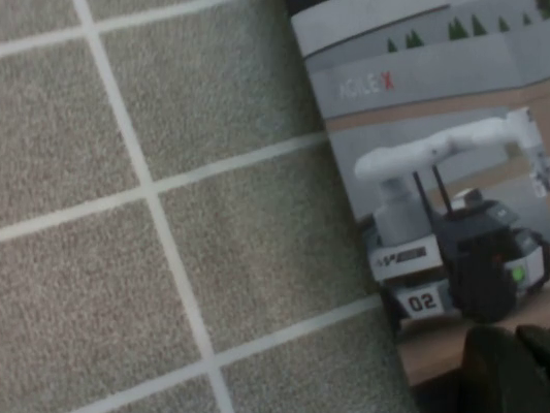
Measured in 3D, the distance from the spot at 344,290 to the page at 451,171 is 3 centimetres.
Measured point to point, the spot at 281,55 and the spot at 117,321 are 6 centimetres apart.
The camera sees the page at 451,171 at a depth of 11 centimetres.
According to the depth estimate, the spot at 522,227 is 11 centimetres from the camera.
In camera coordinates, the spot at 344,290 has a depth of 11 centimetres.
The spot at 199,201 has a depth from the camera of 10 centimetres.
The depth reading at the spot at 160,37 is 11 centimetres.
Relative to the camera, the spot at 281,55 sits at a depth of 11 centimetres.
